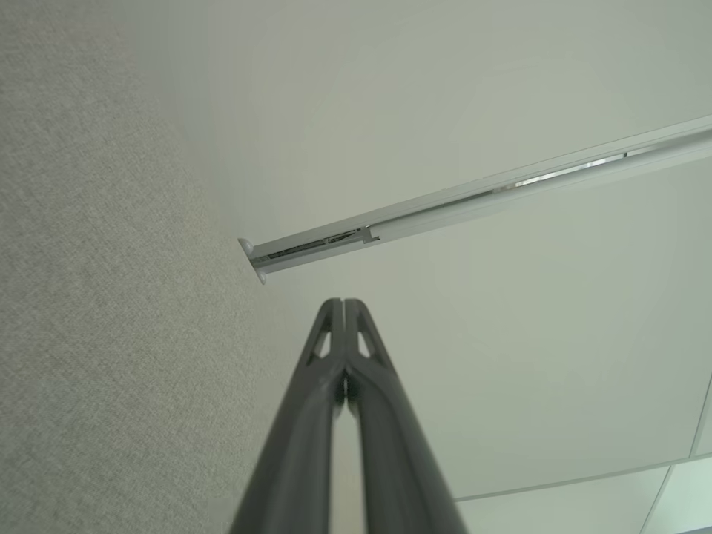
Relative to the camera, pixel [633, 340] sits at a depth of 0.894 meters.
The estimated depth of pixel [585, 332] from the camera is 0.882 meters.
Between pixel [686, 210] and pixel [543, 27], the one closer to the camera is pixel [543, 27].
Going straight from pixel [543, 27] to pixel [24, 413] covers 0.762 meters.
In this image, the depth of pixel [40, 241] is roughly 0.171 meters.
Pixel [24, 413] lies at roughly 0.141 meters from the camera.
